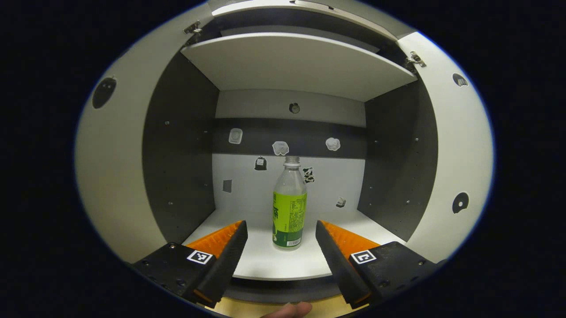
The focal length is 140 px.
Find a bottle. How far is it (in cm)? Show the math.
Position in the image: (289, 192)
Edges: (273, 202), (306, 203)
Size in pixels = √((306 - 273)² + (203 - 202)²) = 33 px
Physical size ≈ 5.6 cm
Depth = focal length · physical size / size in pixels = 140 · 5.6 / 33 = 23.8 cm
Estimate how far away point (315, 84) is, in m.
0.33
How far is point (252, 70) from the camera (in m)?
0.26
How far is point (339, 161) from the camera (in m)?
0.41
